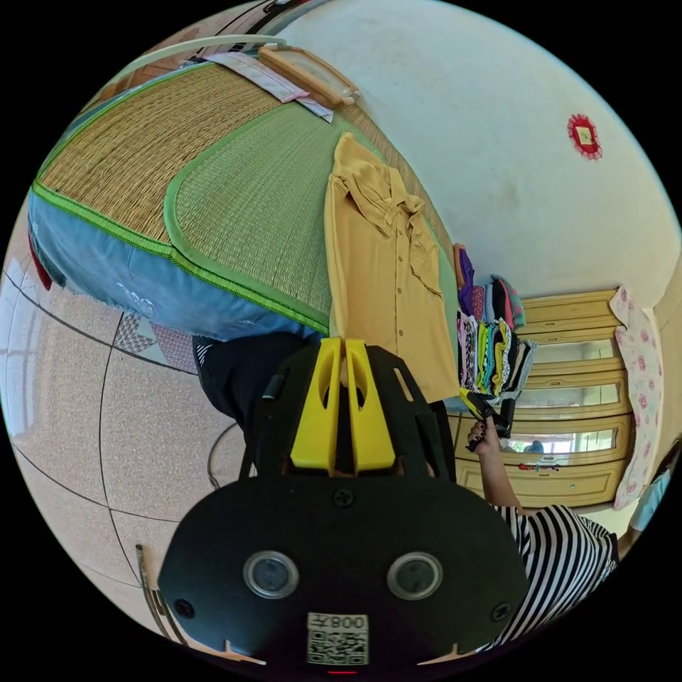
**For this image, determine the depth of pixel x=496, y=234. Use cm. No need to be exact.**
116

**For this image, determine the depth of pixel x=229, y=218. Use cm. No need to be exact.**
24

**For this image, determine the depth of pixel x=478, y=207. Use cm. No need to be exact.**
100

**For this image, determine the depth of pixel x=204, y=205. Use cm. No need to be exact.**
21

**For this image, determine the depth of pixel x=460, y=420. Use cm. No need to be exact.**
190

**For this image, determine the depth of pixel x=261, y=298. Use cm. No need to be exact.**
28

**How far away from the viewer does pixel x=430, y=198 sit (cm)? No need to be exact.**
107

